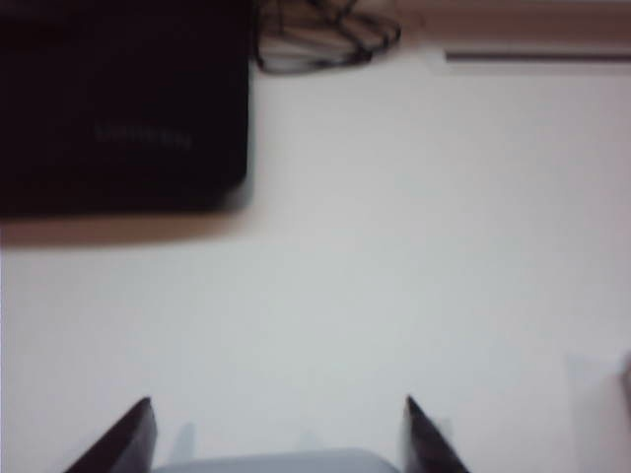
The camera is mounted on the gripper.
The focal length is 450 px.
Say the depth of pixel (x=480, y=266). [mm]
Approximately 172 mm

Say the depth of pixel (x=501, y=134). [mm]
Approximately 242 mm

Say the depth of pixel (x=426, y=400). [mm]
Approximately 132 mm

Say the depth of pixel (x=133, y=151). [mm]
Approximately 169 mm

